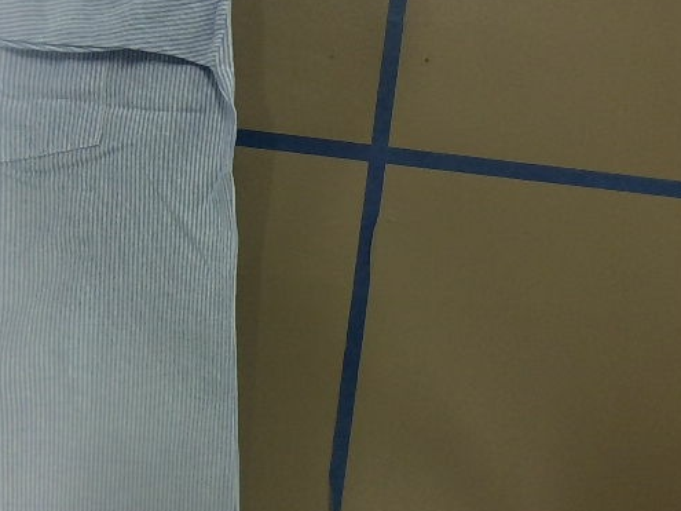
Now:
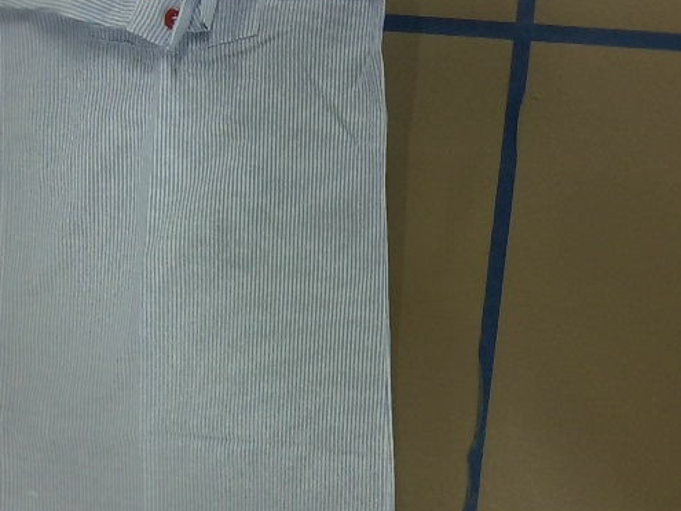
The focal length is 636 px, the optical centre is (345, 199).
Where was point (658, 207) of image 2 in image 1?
[503, 330]
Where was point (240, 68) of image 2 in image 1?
[80, 178]
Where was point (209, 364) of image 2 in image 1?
[44, 494]
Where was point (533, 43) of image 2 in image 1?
[387, 166]
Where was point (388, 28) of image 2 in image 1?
[242, 143]
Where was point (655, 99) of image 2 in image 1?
[502, 226]
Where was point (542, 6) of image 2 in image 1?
[398, 129]
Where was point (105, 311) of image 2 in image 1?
out of view
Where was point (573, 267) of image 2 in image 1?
[422, 389]
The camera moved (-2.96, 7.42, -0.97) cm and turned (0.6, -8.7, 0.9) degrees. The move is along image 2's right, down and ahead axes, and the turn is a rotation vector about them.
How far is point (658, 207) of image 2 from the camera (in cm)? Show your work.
Match in image 1: (503, 330)
Lens distortion: small
With the camera's turn undone = (503, 330) rotated by (-0.6, 8.7, -0.9) degrees = (613, 341)
Parallax in y = 341 - 207 = 134 px
Pixels from centre = 341 - 199 = 142 px
Depth = (focal length * move down - pixels from centre * move ahead) / parallax = (636 * 7.42 - 142 * (-0.97)) / 134 = (4719.12 - (-137.74)) / 134 = 4856.86 / 134 = 36.2 cm
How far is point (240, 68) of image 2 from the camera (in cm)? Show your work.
Match in image 1: (80, 178)
Lens distortion: small
With the camera's turn undone = (80, 178) rotated by (-0.6, 8.7, -0.9) degrees = (187, 189)
Parallax in y = 189 - 68 = 121 px
Pixels from centre = 189 - 199 = -10 px
Depth = (focal length * move down - pixels from centre * move ahead) / parallax = (636 * 7.42 - (-10) * (-0.97)) / 121 = (4719.12 - 9.7) / 121 = 4709.42 / 121 = 38.9 cm
